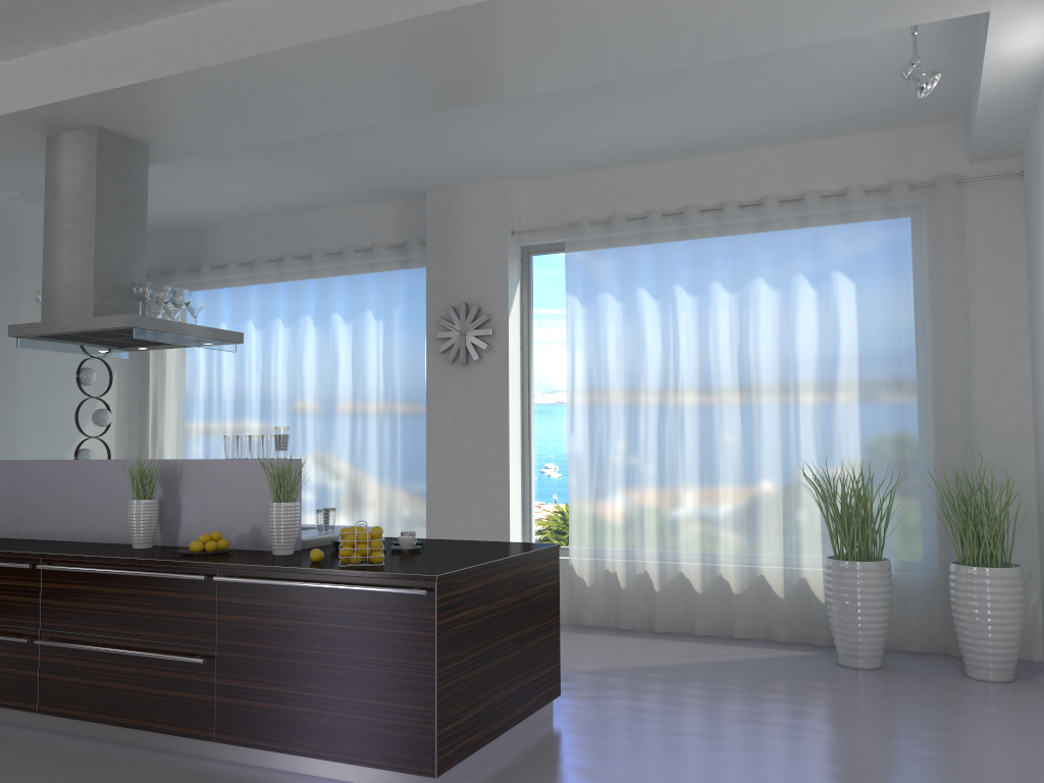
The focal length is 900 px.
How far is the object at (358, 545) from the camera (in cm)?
447.1
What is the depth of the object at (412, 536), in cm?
464.4
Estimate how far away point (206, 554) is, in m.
4.288
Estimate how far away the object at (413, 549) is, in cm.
437.3
